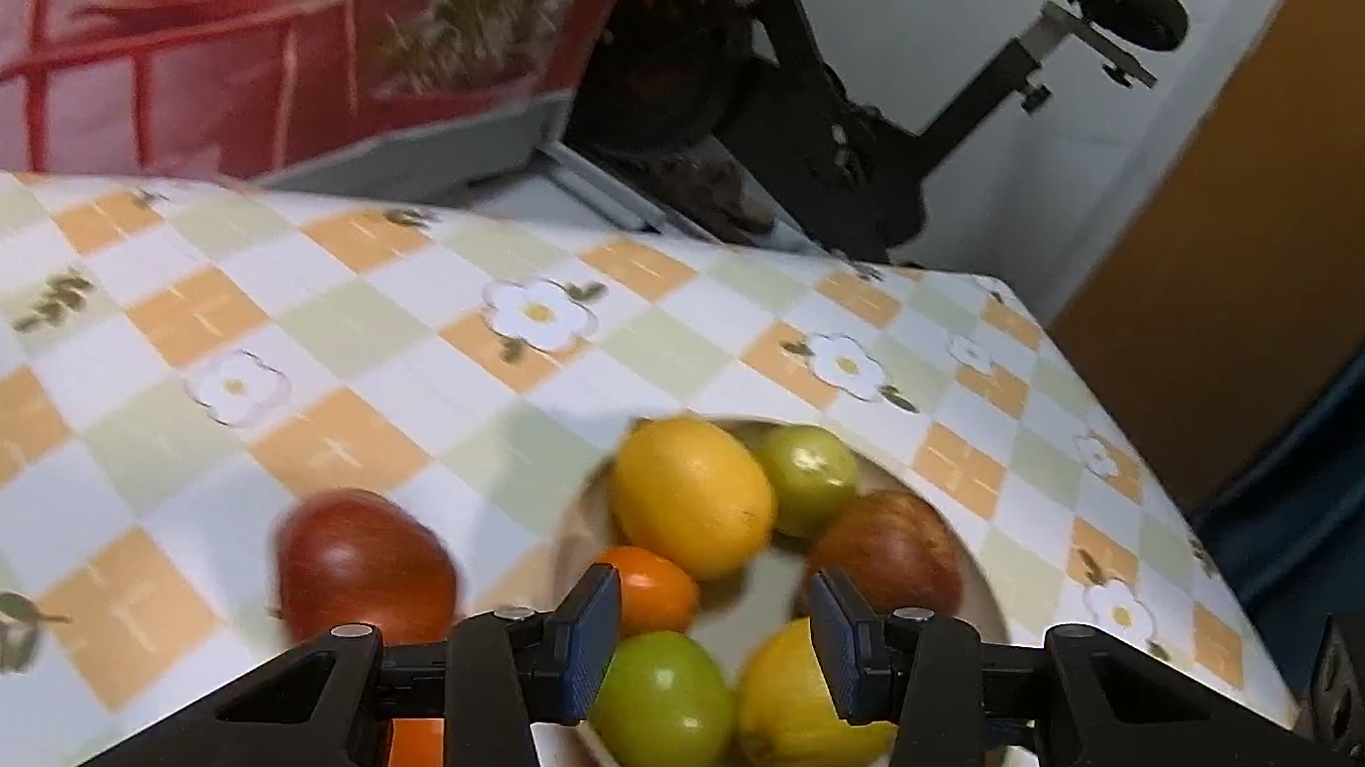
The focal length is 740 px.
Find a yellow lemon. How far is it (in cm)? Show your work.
Pixel: (692, 495)
Edge pixels: (616, 452), (768, 536)
Apparent size = √((768 − 616)² + (536 − 452)²) = 174 px
Real size ≈ 6.2 cm
Depth = focal length × real size / apparent size = 740 × 6.2 / 174 = 26.4 cm
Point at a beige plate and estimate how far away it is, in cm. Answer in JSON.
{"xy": [747, 606], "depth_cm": 28.6}
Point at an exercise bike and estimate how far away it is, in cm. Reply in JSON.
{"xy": [676, 74], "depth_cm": 121.6}
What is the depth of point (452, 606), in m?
0.20
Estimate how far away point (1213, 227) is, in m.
0.67
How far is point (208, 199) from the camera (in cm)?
33.3
